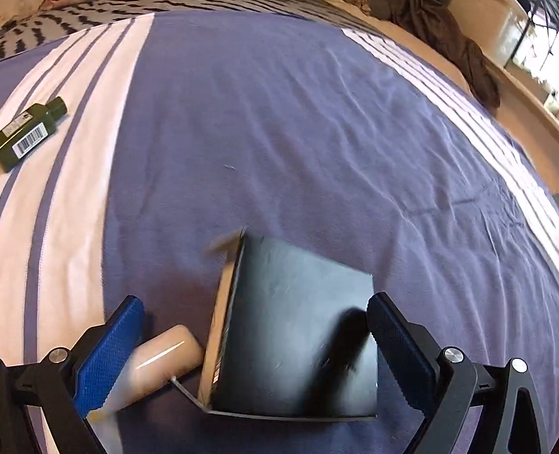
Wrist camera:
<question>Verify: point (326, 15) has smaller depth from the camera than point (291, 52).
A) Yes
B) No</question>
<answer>B</answer>
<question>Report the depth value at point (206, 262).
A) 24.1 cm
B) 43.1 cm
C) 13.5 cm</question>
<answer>C</answer>
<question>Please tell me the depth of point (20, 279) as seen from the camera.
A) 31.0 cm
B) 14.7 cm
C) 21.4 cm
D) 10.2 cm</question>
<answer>D</answer>
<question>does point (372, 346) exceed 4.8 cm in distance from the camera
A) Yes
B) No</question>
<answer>A</answer>
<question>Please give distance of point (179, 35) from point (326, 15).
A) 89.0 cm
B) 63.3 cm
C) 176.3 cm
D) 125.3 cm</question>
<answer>B</answer>
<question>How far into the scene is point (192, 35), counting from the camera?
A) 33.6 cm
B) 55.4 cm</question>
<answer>A</answer>
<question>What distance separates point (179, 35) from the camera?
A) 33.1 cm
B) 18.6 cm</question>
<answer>A</answer>
